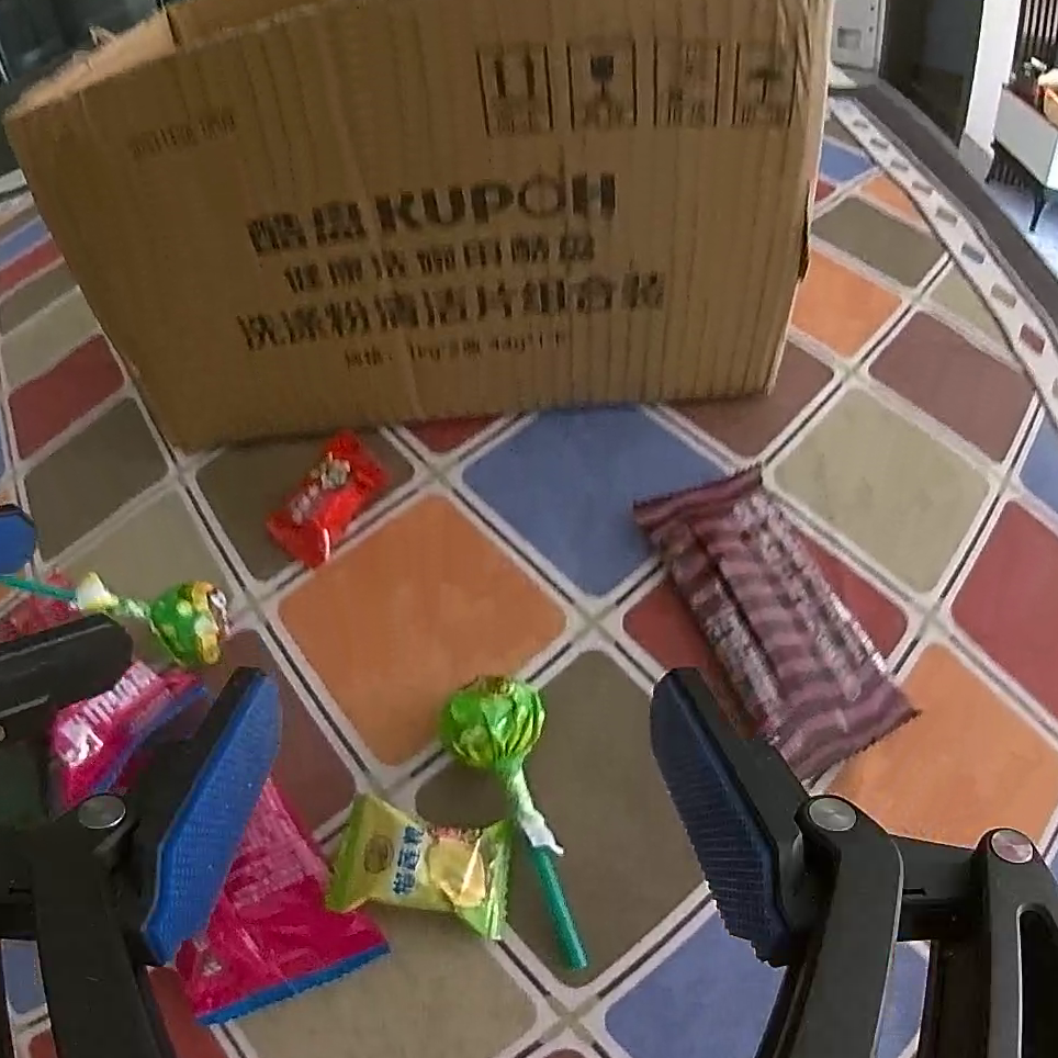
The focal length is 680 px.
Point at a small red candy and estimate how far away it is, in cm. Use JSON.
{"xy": [312, 522], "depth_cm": 21.2}
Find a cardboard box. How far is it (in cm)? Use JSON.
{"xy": [464, 176], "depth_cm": 16.2}
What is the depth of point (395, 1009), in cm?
12.8
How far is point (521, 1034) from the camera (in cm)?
12.1
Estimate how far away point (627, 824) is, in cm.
15.1
